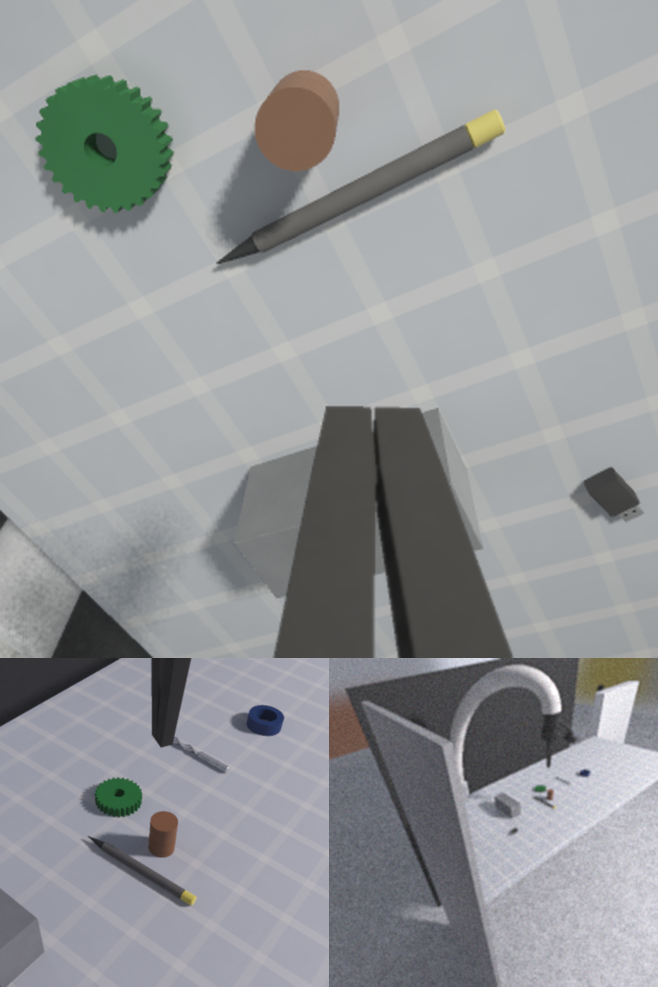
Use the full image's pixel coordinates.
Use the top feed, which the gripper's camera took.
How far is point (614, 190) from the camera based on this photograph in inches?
10.77

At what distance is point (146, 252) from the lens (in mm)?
299

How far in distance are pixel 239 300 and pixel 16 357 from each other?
0.452 feet

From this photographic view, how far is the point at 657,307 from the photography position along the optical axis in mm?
302

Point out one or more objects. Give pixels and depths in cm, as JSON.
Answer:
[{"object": "plug", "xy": [614, 493], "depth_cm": 35.2}, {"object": "marker", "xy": [372, 185], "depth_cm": 26.6}, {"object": "gear", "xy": [82, 153], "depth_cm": 26.1}, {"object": "cylinder", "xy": [299, 121], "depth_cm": 22.1}]

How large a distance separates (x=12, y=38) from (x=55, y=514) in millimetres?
297

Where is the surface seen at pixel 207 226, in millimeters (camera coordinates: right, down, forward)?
(-59, -50, 291)

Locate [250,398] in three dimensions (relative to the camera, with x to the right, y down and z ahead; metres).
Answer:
(-0.045, 0.040, 0.343)

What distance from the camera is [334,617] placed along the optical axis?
77 mm

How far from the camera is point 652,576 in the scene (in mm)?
402

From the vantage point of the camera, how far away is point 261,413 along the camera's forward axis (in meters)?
0.348

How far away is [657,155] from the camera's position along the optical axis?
0.265m

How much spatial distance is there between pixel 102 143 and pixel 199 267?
73mm

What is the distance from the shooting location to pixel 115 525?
404 mm

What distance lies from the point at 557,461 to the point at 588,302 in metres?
0.105
